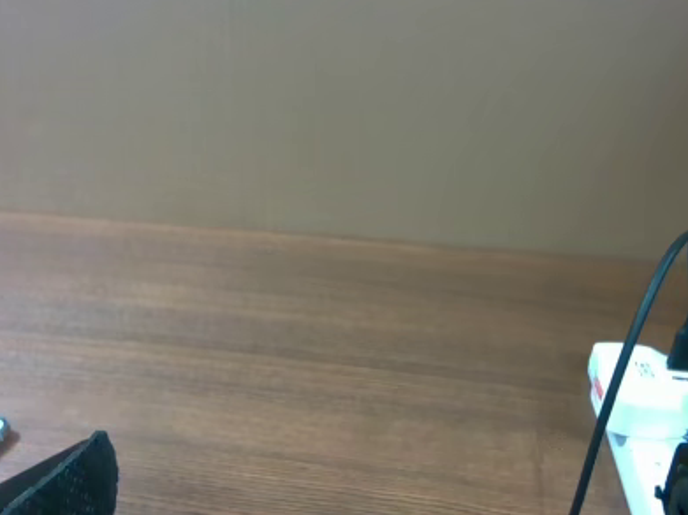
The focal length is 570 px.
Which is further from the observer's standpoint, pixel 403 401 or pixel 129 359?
pixel 129 359

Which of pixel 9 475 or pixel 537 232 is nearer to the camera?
pixel 9 475

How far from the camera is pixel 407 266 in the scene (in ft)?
1.930

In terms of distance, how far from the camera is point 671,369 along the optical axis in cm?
32.7

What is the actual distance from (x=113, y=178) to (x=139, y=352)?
11.60 inches

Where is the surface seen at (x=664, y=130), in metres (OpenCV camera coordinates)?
(0.322, -0.128, 0.546)

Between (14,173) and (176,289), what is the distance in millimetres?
298

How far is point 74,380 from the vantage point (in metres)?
0.416

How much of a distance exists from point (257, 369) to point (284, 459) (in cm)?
9.4

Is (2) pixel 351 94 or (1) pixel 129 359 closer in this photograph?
(1) pixel 129 359

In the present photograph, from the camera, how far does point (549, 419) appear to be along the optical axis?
1.237 ft

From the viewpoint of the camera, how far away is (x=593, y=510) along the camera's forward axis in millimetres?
307

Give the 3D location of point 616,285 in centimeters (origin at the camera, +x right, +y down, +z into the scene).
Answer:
(27.5, 2.8, 55.2)

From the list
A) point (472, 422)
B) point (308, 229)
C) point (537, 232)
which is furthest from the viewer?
point (308, 229)

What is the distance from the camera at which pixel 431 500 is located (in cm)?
31.7

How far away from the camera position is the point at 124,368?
429 mm

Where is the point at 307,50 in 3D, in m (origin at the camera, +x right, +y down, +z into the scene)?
(-0.035, -0.206, 0.572)

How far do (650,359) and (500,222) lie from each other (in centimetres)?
29.6

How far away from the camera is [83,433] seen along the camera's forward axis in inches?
14.50

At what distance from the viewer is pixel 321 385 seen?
0.410 metres

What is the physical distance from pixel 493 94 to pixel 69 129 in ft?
1.510

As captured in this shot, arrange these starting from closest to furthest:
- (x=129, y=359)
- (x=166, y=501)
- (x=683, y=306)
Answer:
1. (x=166, y=501)
2. (x=129, y=359)
3. (x=683, y=306)

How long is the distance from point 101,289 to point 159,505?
0.272 meters
